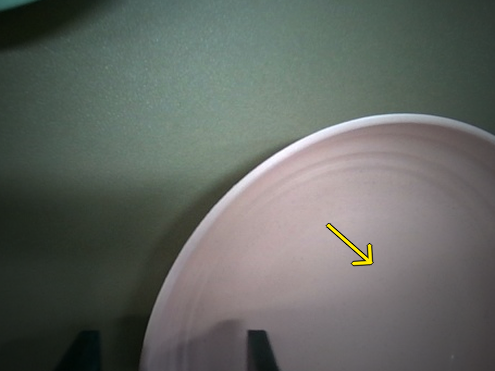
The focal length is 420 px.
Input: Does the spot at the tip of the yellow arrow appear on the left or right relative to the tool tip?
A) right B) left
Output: A
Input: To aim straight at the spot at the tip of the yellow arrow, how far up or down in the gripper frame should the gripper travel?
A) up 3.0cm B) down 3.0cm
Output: A
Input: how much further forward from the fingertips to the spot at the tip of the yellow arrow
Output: 1.9cm
